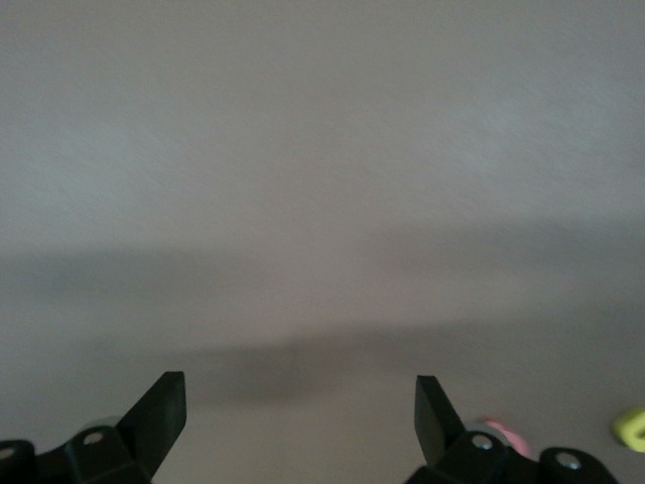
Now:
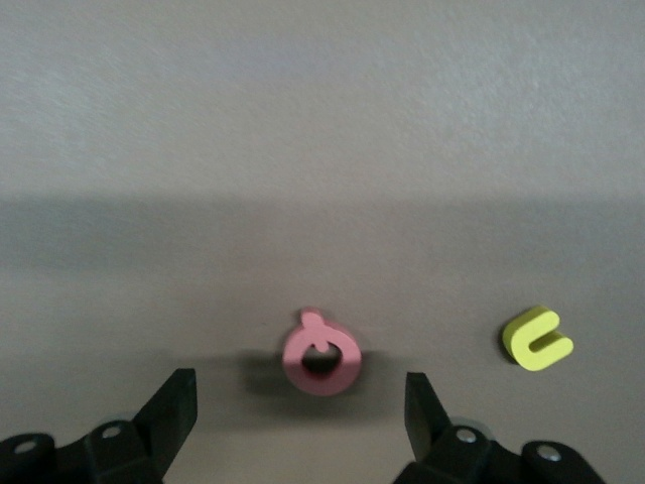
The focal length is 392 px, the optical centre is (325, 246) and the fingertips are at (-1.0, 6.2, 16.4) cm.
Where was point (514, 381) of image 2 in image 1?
[624, 457]
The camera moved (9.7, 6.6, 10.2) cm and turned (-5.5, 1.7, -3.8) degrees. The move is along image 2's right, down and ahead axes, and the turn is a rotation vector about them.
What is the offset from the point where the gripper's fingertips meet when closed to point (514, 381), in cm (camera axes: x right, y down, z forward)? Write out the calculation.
Same point in image 1: (624, 457)
Lens distortion: small
Corrected for the turn = (624, 457) rotated by (5.5, -1.7, 3.8) degrees = (580, 424)
Shift in x = 580 - 514 = 66 px
Pixels from centre = 580 - 325 = 255 px
Depth = (focal length * move right - pixels from centre * move ahead) / shift = (392 * 9.7 - 255 * 10.2) / 66 = (3802.4 - 2601) / 66 = 1201.4 / 66 = 18.2 cm
Right of the camera = (x - centre x) * depth / focal length = (514 - 325) * 18.2 / 392 = 8.8 cm
Down from the camera = (y - centre y) * depth / focal length = (381 - 246) * 18.2 / 392 = 6.3 cm
Offset = (right, down, depth) - fingertips = (8.8, 6.3, 18.2) - (-1.0, 6.2, 16.4) = (9.8, 0.1, 1.8) cm
Is that point where the fingertips would close? no
